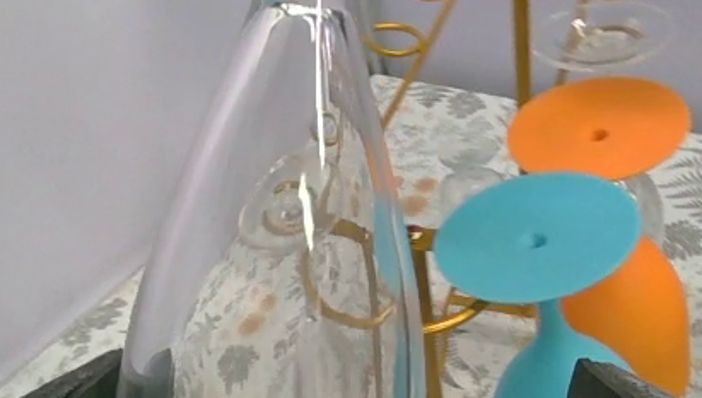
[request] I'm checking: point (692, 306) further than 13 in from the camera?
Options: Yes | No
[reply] Yes
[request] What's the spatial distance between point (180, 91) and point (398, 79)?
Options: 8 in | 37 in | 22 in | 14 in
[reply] 14 in
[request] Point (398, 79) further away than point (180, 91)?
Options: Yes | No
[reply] Yes
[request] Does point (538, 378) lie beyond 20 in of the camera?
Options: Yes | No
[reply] No
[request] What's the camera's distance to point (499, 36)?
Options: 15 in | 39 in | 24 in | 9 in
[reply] 39 in
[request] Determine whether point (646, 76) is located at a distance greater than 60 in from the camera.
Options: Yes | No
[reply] No
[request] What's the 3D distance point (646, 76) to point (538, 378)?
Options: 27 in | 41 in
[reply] 27 in
